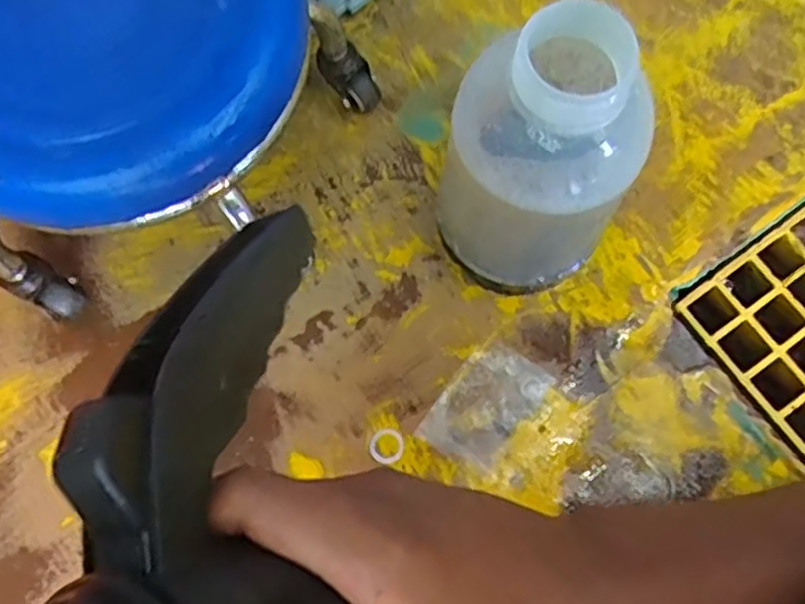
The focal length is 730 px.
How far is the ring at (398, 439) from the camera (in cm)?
55.6
